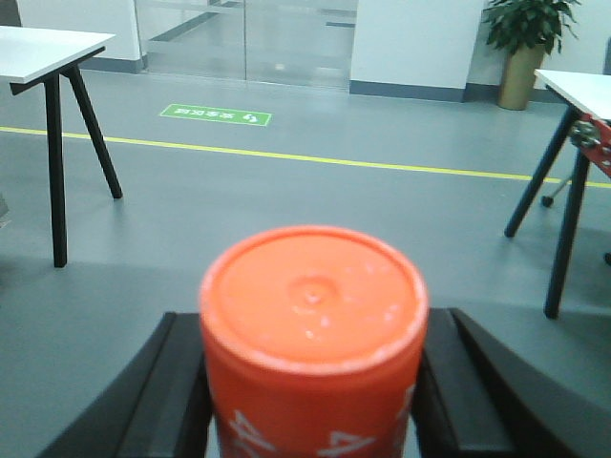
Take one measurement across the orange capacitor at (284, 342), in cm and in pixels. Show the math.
Physical size ≈ 4.0 cm
Opposite edges: (203, 342), (424, 342)
Size in pixels = 424 − 203 = 221 px
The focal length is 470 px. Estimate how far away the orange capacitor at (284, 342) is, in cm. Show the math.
Depth = focal length × physical size / size in pixels = 470 × 4.0 / 221 = 8.5 cm
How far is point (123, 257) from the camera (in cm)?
186.0
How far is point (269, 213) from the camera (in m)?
2.23
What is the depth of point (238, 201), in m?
2.31
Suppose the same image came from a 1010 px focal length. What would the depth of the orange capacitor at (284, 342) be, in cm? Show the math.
Depth = focal length × physical size / size in pixels = 1010 × 4.0 / 221 = 18.3 cm
